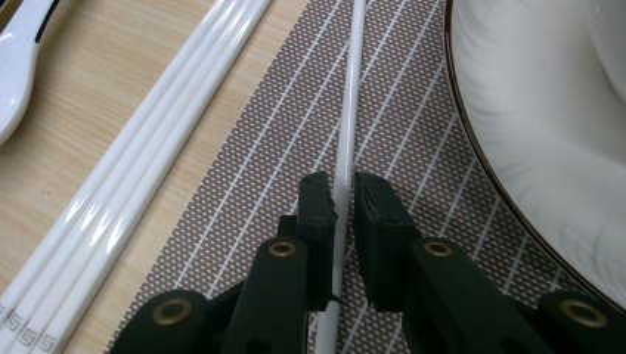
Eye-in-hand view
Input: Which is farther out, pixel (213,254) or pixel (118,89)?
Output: Pixel (118,89)
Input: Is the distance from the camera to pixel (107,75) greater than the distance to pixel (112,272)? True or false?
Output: True
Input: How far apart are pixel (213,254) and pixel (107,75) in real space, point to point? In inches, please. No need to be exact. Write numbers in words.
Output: Four inches
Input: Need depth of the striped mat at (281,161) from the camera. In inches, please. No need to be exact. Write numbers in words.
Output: Five inches
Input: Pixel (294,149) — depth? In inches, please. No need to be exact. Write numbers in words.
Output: Five inches
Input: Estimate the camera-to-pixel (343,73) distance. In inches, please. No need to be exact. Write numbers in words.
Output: Five inches
